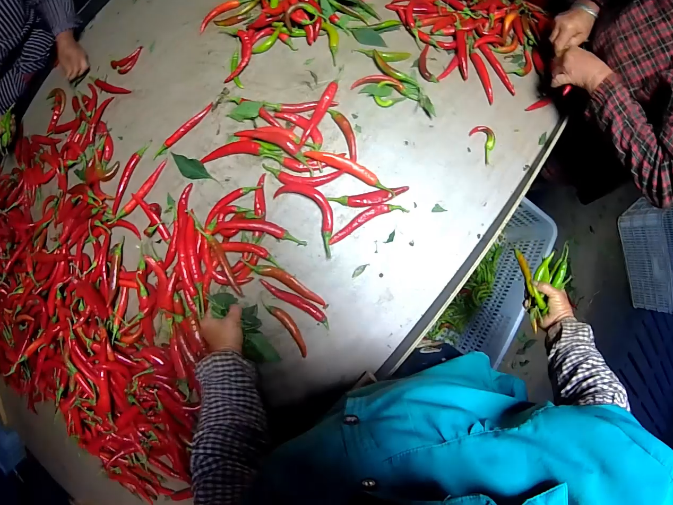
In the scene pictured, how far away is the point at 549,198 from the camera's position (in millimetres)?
1319

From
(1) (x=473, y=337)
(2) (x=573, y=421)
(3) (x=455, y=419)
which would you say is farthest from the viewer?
(1) (x=473, y=337)

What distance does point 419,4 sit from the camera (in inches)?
20.25

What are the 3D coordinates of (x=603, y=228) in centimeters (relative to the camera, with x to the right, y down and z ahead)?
(143.2, -11.3, 133.0)

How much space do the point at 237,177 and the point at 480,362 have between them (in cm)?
52.8

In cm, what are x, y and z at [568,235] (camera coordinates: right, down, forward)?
(110.3, -7.2, 128.1)

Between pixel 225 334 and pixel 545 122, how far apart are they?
0.73m

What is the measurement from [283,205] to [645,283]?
190.0 cm

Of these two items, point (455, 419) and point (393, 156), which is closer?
point (455, 419)

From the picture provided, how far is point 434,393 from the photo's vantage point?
0.907 ft

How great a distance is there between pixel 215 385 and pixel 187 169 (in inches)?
14.92

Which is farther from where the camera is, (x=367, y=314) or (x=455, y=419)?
(x=367, y=314)

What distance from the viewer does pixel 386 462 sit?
0.21 meters

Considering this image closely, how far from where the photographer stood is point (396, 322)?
556 mm

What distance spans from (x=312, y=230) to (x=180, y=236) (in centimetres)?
23.4

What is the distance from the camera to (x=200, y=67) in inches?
21.64

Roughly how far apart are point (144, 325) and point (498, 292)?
115.8 cm

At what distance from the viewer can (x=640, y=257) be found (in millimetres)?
1176

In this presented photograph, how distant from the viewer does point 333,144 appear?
1.809 feet

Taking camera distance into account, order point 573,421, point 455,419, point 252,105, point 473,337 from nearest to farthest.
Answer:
point 573,421 → point 455,419 → point 252,105 → point 473,337

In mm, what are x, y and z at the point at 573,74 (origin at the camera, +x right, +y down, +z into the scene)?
(389, -298, 378)

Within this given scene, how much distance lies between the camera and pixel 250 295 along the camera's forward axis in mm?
558
